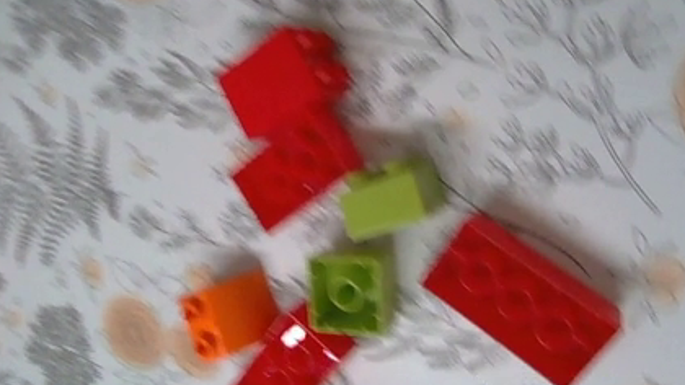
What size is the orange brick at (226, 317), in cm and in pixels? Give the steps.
Physical span: about 4.0 cm
Endpoints: (190, 332), (272, 300)
Apparent span = sqrt((272 - 190)^2 + (332 - 300)^2) = 88 px
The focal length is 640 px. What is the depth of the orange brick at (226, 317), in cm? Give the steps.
Depth = focal length * physical span / apparent span = 640 * 4.0 / 88 = 29.1 cm
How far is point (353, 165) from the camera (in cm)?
25.5
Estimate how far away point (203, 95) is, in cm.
30.4
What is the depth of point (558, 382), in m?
0.222
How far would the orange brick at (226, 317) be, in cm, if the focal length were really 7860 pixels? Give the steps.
Depth = focal length * physical span / apparent span = 7860 * 4.0 / 88 = 357.3 cm
